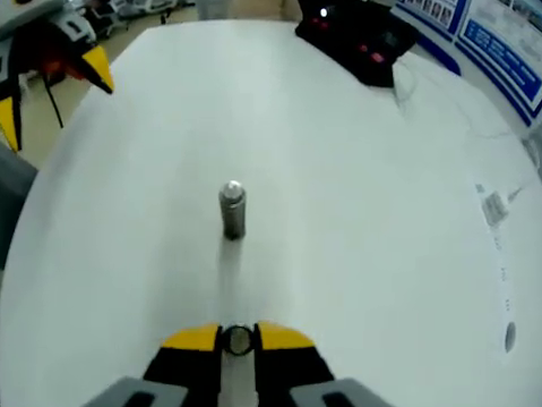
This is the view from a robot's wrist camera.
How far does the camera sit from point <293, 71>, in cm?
Approximately 31.1 cm.
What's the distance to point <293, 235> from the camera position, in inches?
Approximately 7.1 in.
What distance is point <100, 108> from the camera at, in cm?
24.1 cm.
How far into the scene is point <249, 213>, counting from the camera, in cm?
18.6 cm or so.
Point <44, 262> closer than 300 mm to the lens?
yes
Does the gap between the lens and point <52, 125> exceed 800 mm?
yes
